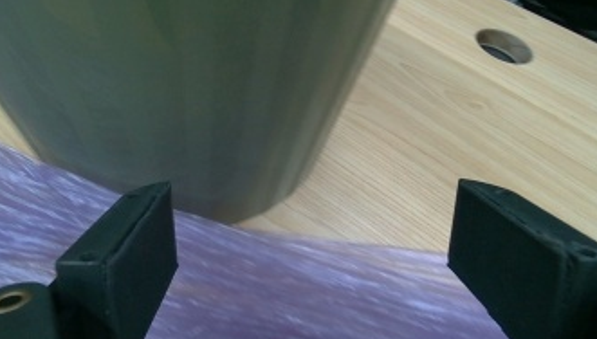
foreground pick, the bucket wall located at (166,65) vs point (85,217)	the bucket wall located at (166,65)
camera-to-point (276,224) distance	197 mm
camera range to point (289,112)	141 mm
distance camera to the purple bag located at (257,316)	166 mm
